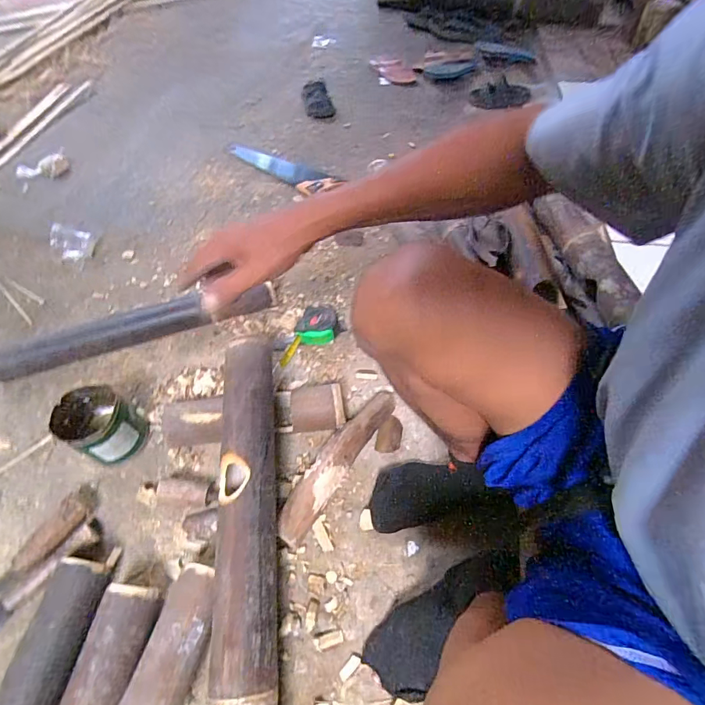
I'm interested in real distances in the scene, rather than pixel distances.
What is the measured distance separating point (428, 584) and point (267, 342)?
0.453 meters

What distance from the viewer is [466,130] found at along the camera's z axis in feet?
4.208

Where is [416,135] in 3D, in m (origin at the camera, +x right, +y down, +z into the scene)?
(0.194, -0.661, 1.251)

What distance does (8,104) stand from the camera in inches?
48.76

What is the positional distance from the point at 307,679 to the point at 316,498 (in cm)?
22.9

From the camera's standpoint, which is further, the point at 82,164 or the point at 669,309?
the point at 82,164

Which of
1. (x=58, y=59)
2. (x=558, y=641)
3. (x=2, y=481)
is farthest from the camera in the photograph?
(x=58, y=59)

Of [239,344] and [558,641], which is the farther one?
[239,344]

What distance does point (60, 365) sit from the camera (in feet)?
2.596

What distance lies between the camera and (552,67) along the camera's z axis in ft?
4.237

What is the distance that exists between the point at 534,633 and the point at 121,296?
932mm

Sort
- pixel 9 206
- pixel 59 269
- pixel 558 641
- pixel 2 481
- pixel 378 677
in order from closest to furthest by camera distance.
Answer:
pixel 558 641 < pixel 378 677 < pixel 2 481 < pixel 59 269 < pixel 9 206

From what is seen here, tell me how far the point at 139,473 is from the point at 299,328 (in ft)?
1.239

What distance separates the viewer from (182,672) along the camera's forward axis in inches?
19.27

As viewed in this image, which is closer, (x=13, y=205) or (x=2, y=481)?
(x=2, y=481)

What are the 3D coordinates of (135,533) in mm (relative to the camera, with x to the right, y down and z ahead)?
(-340, 283, 642)

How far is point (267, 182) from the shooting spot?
1107mm

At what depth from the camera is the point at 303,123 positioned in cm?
123.6

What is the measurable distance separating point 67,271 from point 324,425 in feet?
2.335

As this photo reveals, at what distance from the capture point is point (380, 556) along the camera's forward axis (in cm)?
63.1

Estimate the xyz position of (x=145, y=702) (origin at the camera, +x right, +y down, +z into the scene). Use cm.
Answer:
(-23.2, 39.3, 46.0)

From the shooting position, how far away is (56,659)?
513mm

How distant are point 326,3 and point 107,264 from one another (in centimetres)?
159.7
